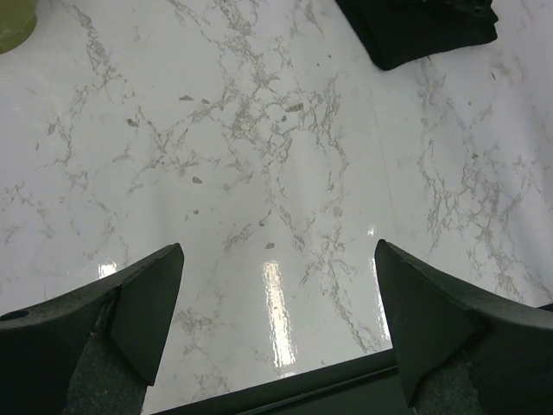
1. How much left-right adjustment before the fingers are lined up with the black shirt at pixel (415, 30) (cm)? Number only. Count right as positive.
18.6
2. How far is it, along the gripper's heading, from the fingertips to the black shirt (cm)? Number only.
39.9
